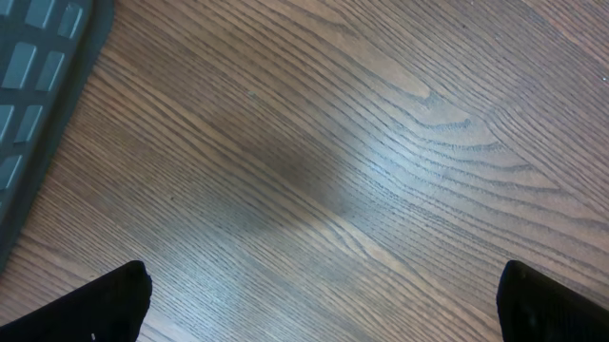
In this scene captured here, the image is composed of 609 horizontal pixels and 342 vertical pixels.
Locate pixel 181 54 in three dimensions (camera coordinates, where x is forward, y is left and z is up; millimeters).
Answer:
(237, 96, 90)

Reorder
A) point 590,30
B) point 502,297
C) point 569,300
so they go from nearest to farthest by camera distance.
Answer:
point 569,300 → point 502,297 → point 590,30

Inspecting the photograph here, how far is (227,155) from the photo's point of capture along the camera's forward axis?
0.810ft

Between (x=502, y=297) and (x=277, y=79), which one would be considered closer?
(x=502, y=297)

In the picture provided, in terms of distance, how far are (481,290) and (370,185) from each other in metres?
0.132

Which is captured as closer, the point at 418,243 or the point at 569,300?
the point at 569,300

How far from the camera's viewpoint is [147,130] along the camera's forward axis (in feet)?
0.805

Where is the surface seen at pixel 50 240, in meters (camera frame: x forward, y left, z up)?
(0.260, 0.217, -0.059)

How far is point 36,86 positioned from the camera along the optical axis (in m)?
0.186

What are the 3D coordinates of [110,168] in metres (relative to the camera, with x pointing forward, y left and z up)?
(0.250, 0.159, 0.003)

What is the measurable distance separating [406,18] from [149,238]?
0.270 m

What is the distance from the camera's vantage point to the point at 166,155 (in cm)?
24.8

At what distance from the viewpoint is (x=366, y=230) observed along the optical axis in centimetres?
25.3

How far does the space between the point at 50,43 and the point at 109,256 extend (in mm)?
170

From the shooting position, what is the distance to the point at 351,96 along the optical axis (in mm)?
239

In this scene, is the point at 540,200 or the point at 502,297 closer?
the point at 502,297

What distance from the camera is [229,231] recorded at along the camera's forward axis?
0.838 feet

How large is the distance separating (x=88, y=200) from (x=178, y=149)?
89 millimetres

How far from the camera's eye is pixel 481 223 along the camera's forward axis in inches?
9.85

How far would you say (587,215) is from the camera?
9.75 inches

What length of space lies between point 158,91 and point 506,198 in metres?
0.290

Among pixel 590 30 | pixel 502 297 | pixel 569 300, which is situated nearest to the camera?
pixel 569 300

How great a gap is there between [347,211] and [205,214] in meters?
0.117
